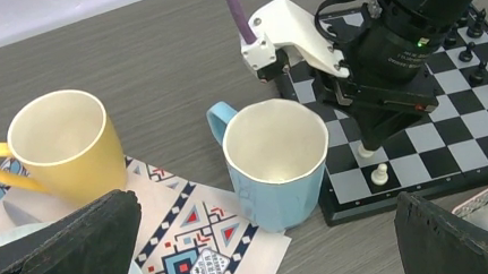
Width-wise, the blue cup seen at (273, 140) comes in at 3.2 inches.
Along the camera's viewing axis, the blue cup seen at (273, 140) is 15.9 inches out.
From the viewpoint of this photo, the yellow cup seen at (62, 135) is 16.5 inches away.
